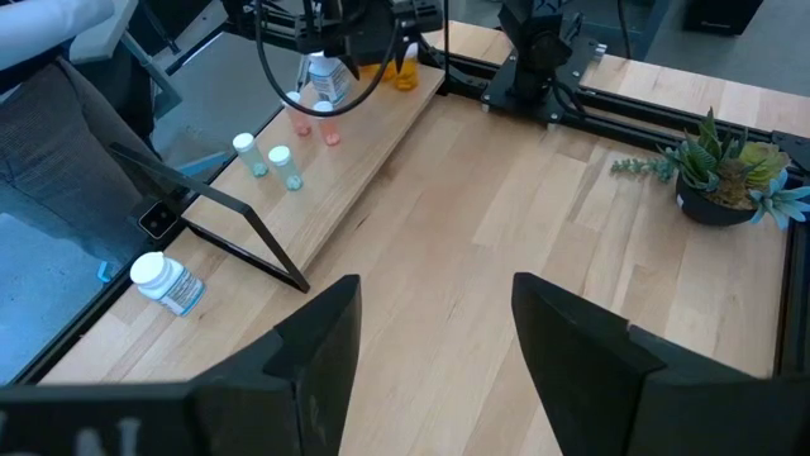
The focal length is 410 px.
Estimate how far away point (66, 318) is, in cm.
144.7
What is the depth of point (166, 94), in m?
1.334
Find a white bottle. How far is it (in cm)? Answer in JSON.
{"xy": [167, 284], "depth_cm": 46.9}
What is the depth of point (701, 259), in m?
0.479
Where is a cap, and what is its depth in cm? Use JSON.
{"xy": [280, 153], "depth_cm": 50.0}
